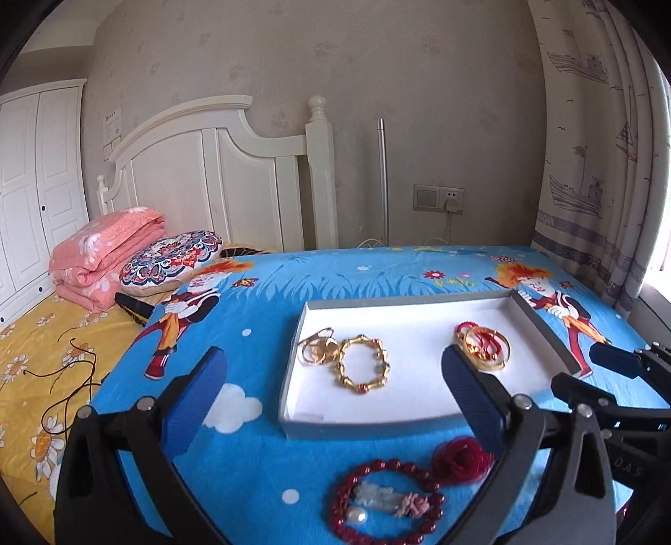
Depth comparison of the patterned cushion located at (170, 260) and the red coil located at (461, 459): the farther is the patterned cushion.
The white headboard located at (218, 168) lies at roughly 87.3 cm from the camera.
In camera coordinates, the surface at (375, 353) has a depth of 26.9 cm.
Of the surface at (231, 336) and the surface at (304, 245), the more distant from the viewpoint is the surface at (304, 245).
